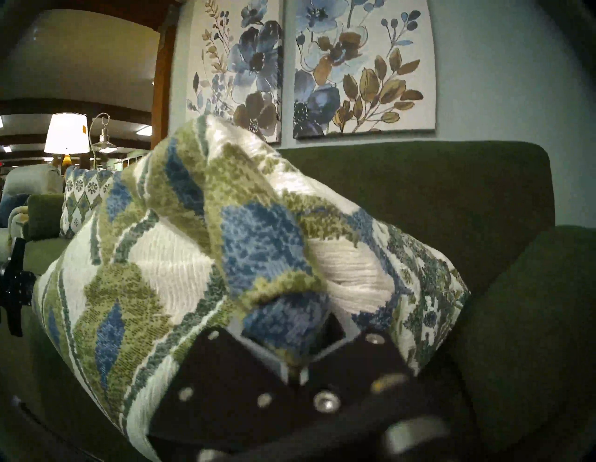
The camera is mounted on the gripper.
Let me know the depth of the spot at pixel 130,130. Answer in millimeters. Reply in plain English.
Along the camera's viewing axis, the spot at pixel 130,130 is 4813 mm out.

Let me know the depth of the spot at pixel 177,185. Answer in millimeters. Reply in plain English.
Along the camera's viewing axis, the spot at pixel 177,185 is 114 mm out.

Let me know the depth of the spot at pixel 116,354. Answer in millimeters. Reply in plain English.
Along the camera's viewing axis, the spot at pixel 116,354 is 86 mm out.

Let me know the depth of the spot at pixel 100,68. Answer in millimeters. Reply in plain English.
Along the camera's viewing axis, the spot at pixel 100,68 is 2260 mm out.

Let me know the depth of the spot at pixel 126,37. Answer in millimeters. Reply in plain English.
Along the camera's viewing axis, the spot at pixel 126,37 is 1784 mm out.

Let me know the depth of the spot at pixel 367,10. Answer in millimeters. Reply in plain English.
Along the camera's viewing axis, the spot at pixel 367,10 is 777 mm out.

